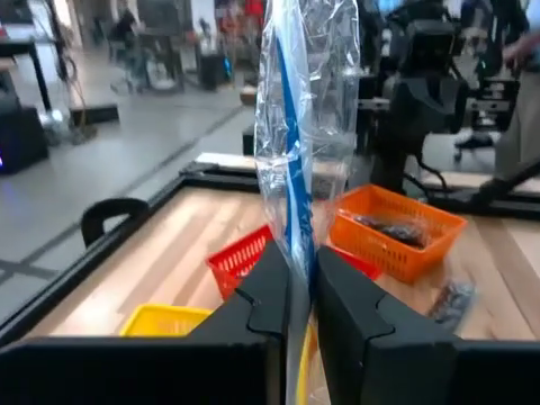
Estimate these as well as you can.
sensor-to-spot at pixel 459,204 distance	0.64 m
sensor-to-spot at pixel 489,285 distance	0.47 m
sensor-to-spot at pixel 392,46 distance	0.47 m
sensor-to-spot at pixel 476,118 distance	0.41 m
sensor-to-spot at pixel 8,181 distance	3.27 m
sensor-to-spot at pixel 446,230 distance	0.50 m
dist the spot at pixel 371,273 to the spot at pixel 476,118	0.21 m
